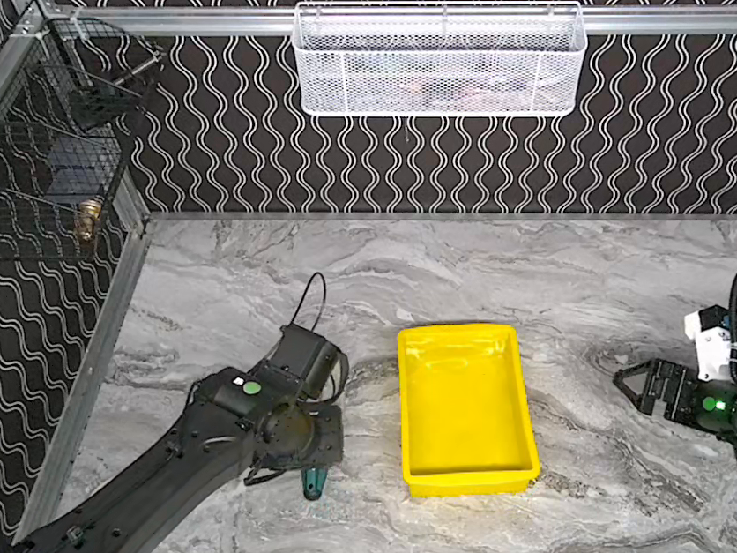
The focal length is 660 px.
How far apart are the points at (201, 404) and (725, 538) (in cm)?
70.1
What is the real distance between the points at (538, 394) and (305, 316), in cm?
39.7
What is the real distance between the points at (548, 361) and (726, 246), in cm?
43.2
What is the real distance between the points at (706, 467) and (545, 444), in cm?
22.6
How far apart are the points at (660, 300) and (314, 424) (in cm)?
66.5
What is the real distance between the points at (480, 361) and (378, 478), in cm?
24.9
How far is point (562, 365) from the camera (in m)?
1.03
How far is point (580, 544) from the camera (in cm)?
86.0
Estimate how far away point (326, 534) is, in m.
0.87
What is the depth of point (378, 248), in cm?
118.6
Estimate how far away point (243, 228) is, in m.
1.21
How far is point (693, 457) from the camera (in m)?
0.94
